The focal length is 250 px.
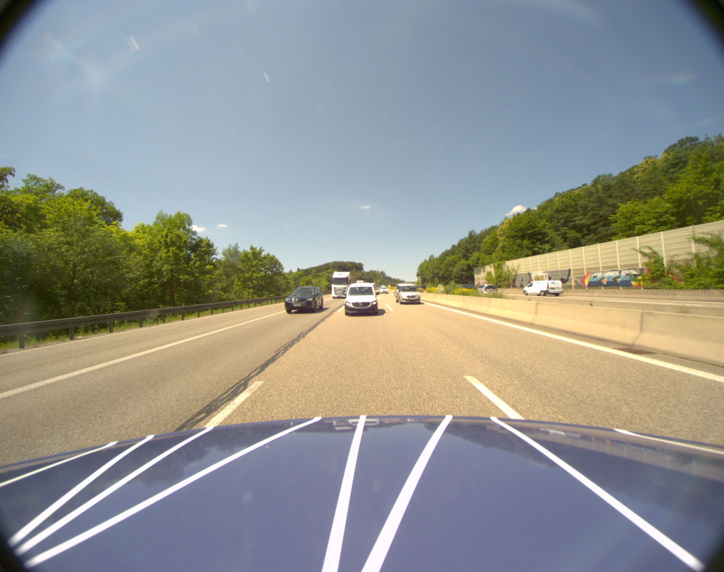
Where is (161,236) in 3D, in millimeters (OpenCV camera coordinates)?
(-18578, -4844, 23441)

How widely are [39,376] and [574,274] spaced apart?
42.9 metres

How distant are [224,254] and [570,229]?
69312 mm

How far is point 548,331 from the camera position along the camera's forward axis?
834 cm

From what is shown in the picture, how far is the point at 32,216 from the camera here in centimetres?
1867

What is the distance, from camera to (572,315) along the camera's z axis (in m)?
7.64

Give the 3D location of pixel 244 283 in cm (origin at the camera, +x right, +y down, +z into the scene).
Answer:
(-1682, -82, 3597)

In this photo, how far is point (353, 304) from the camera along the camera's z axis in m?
13.3

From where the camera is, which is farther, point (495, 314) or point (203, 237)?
point (203, 237)

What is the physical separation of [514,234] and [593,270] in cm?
2048

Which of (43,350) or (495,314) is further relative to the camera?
(495,314)

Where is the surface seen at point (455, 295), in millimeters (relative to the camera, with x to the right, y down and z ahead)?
(7169, 483, 19799)

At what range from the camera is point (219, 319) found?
14476mm

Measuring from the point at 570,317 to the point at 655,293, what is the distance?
2270 cm

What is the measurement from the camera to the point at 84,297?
16.8 m

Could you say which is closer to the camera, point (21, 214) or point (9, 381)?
point (9, 381)

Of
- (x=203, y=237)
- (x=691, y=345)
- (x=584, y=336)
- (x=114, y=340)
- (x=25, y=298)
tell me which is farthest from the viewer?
(x=203, y=237)

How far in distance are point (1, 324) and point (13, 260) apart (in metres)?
4.87

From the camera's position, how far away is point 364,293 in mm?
16805

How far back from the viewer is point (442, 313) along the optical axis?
14.9 metres

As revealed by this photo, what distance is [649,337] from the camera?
5.53 meters

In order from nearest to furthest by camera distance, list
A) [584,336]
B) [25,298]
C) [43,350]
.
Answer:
[584,336]
[43,350]
[25,298]

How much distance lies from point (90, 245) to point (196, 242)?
486 inches
